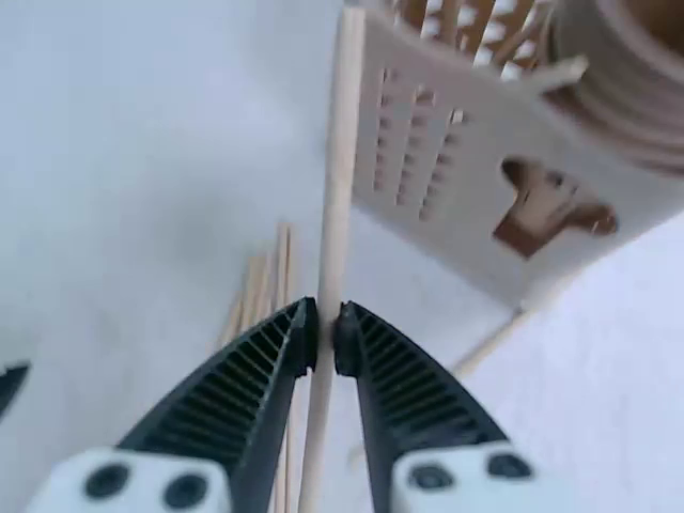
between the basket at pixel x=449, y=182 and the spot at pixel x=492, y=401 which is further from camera The spot at pixel x=492, y=401
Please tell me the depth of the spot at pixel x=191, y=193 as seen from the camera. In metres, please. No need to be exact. Approx. 0.32 metres
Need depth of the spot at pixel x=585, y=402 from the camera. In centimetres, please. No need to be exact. Approx. 28 centimetres
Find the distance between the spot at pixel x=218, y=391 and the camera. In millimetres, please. Approx. 96 millimetres
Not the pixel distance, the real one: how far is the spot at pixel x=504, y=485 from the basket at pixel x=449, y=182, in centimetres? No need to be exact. Approx. 16 centimetres
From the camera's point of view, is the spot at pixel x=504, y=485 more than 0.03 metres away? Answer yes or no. Yes
